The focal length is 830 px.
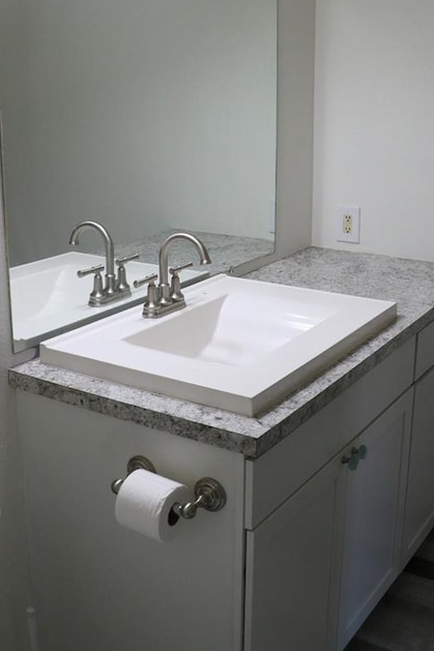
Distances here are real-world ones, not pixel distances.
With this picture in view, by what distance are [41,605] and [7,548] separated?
0.57 feet

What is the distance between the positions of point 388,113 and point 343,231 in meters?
0.40

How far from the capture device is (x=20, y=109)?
1603 mm

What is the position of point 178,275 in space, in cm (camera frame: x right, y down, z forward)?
(-10, -12, 205)

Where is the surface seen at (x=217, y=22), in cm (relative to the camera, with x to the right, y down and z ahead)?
(0, -81, 216)

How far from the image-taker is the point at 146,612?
5.45 ft

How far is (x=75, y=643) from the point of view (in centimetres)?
181

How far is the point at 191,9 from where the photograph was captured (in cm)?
206

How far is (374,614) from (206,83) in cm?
148

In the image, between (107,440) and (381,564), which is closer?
(107,440)

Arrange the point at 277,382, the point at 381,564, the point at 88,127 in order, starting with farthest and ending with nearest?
the point at 381,564 > the point at 88,127 > the point at 277,382

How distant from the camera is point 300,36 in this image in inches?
98.2

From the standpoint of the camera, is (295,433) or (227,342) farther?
(227,342)

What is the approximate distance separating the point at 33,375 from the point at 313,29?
1.52 meters

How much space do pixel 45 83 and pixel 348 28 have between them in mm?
1204

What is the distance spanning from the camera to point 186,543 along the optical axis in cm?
156

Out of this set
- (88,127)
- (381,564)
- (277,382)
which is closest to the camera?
(277,382)

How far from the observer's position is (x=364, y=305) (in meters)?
1.98

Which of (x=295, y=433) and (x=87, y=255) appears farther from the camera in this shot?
(x=87, y=255)

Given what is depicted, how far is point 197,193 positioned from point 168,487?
1.02 metres

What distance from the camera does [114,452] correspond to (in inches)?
63.3

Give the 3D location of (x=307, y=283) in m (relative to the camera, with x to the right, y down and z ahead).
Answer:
(0.25, -0.12, 2.32)

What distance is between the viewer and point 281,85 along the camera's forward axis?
2.43 meters
